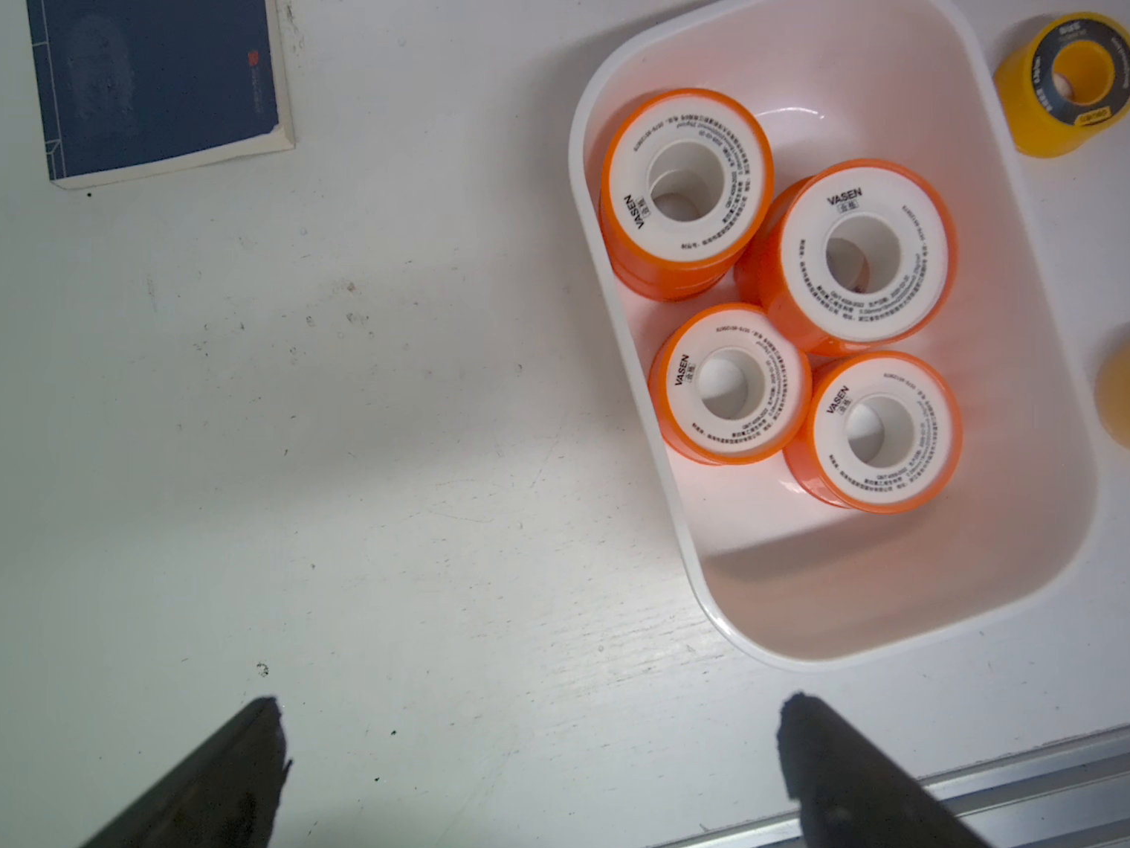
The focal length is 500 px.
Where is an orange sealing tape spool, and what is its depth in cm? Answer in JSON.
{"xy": [686, 181], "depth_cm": 22.6}
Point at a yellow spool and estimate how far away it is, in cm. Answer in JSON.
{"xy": [1068, 82], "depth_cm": 25.0}
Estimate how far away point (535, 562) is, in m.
0.26
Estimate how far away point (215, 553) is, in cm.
26.5
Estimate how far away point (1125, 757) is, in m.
0.25
